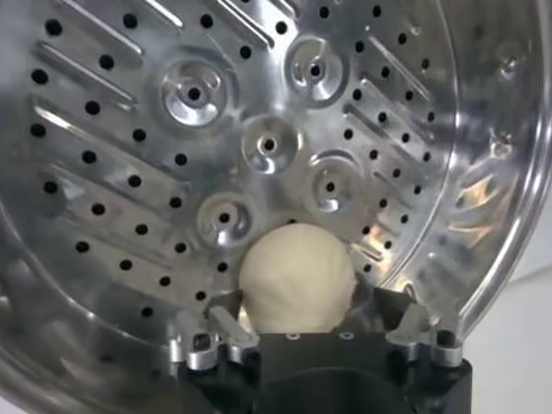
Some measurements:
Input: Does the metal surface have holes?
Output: Yes, many small ones.
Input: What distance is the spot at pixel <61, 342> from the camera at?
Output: 19.4 cm
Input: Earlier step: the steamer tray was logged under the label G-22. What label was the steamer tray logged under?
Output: The steamer tray was logged under G-22.
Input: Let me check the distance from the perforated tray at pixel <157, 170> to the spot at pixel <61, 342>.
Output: 10.2 cm
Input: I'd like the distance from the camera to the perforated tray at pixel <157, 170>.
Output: 20.8 cm
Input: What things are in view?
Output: A shiny perforated metal steamer tray, a round pale bun-like object, and a black gripper with metal fittings.
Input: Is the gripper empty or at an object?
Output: The gripper is at a round, pale object, with its jaws on either side of it.
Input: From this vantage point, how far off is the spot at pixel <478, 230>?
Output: 23.8 cm
